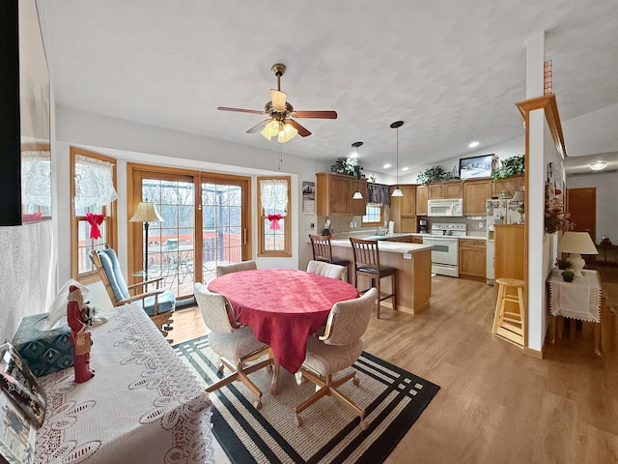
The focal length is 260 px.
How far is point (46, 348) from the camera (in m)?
0.878
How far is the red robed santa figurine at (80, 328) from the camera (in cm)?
86.0
